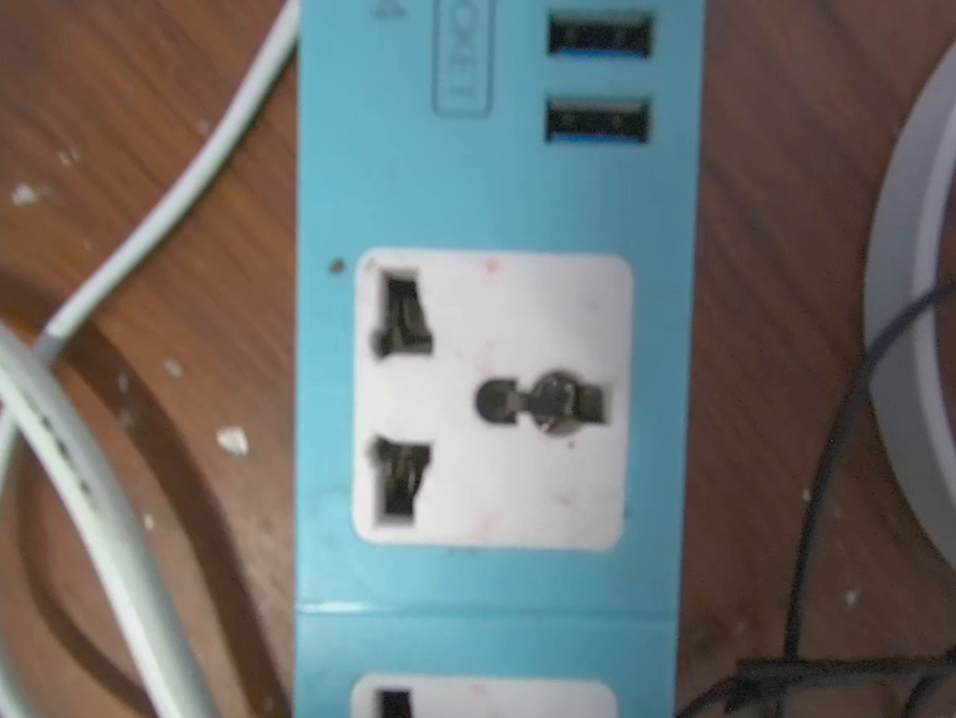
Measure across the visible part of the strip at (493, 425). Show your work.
True size ≈ 4.5 cm
Opposite edges: (296, 423), (686, 427)
Size in pixels = √((686 - 296)² + (427 - 423)²) = 390 px
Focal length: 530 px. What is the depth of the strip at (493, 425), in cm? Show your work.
Depth = focal length × true size / size in pixels = 530 × 4.5 / 390 = 6.1 cm
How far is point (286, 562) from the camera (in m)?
0.10
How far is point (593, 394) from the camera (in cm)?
6.1
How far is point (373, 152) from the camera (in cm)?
6.1
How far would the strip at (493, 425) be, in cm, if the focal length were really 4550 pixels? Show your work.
Depth = focal length × true size / size in pixels = 4550 × 4.5 / 390 = 52.5 cm
